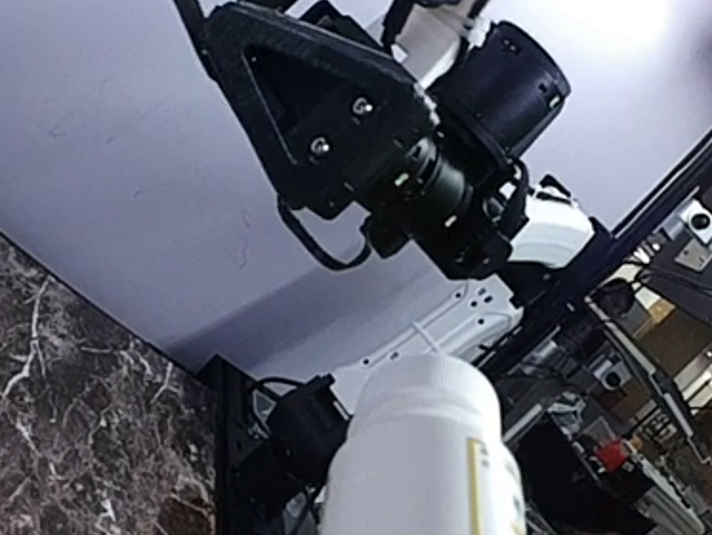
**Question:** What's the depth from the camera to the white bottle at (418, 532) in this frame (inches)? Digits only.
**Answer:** 3.3

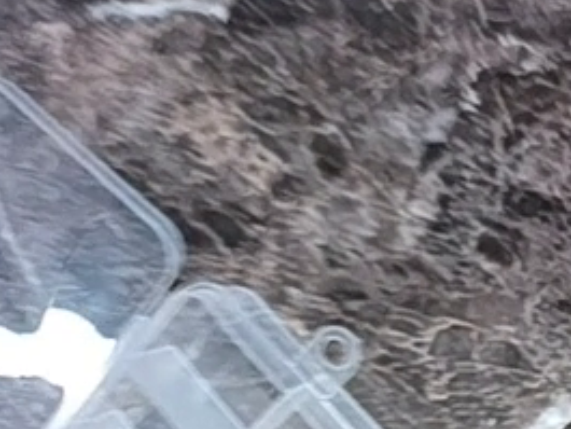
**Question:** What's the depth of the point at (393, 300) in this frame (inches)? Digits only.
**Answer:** 5.8

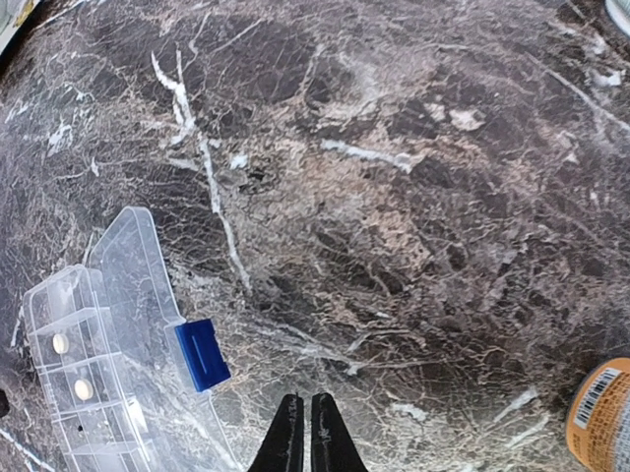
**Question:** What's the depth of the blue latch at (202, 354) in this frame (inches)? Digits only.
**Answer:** 4.4

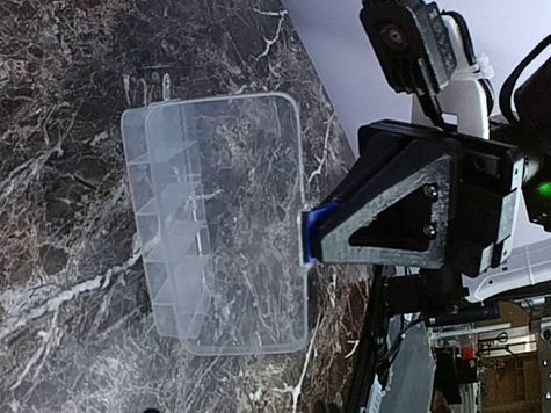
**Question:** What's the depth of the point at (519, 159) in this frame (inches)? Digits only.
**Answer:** 6.7

